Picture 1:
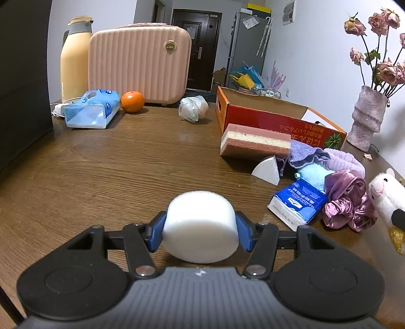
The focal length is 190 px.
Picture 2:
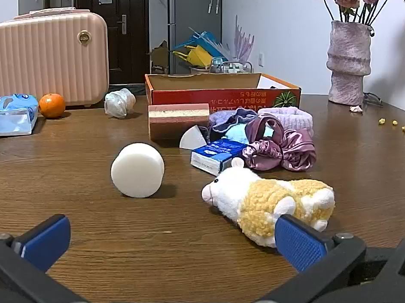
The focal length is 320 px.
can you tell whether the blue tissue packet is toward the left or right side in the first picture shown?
Right.
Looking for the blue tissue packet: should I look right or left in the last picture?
Left.
